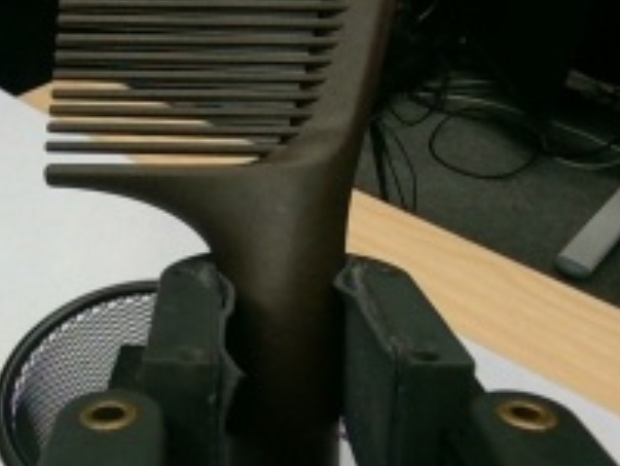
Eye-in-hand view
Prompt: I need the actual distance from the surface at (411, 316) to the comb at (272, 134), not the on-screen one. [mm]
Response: 35 mm.

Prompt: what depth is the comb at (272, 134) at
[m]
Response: 0.101 m.

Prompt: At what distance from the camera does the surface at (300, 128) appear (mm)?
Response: 101 mm.

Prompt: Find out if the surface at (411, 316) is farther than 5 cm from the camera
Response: Yes.

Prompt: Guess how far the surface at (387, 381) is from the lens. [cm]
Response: 7.8 cm.

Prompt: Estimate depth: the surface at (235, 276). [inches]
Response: 3.8 in.

